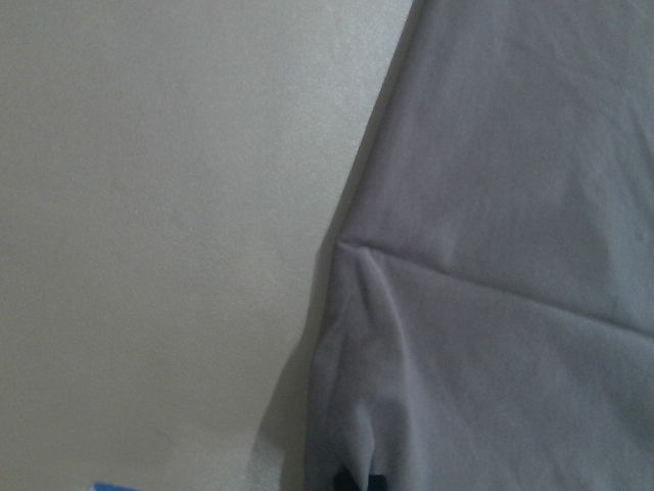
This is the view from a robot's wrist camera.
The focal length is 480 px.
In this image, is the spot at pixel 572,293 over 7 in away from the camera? yes
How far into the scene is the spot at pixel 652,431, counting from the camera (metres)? The camera is 0.238 m from the spot at pixel 652,431.
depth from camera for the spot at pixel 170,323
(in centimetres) 15.5 cm.
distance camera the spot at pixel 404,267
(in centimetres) The spot at pixel 404,267 sits about 18.7 cm away.
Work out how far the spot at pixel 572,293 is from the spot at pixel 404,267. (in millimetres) Just about 92 mm.
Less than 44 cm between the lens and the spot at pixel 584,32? yes
